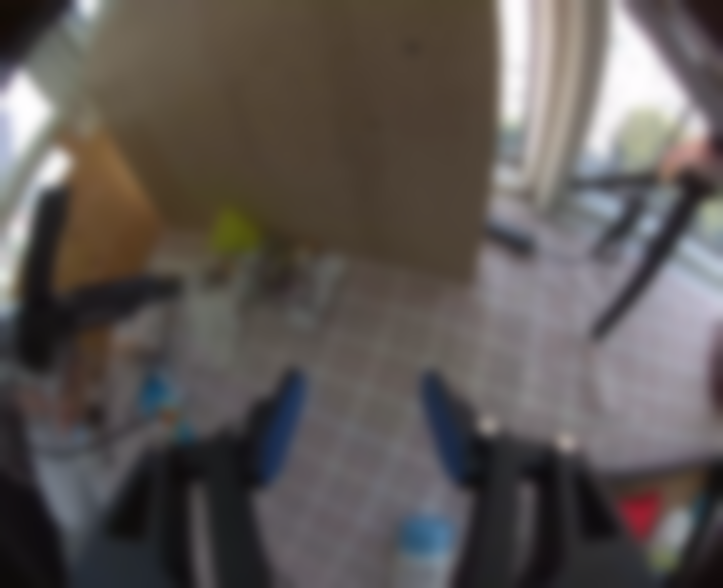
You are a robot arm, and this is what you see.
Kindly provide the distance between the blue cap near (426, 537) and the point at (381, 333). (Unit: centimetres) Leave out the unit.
18.1
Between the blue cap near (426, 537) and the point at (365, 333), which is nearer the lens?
blue cap near (426, 537)
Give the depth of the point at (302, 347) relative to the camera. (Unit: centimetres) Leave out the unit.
26.3
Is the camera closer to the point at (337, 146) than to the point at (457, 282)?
yes
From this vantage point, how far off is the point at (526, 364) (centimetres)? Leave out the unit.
20.3
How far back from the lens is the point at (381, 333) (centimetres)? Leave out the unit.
24.8
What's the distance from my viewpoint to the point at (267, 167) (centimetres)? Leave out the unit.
21.0
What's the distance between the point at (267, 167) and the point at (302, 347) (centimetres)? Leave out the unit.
17.0
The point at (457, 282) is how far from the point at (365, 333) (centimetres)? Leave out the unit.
9.7
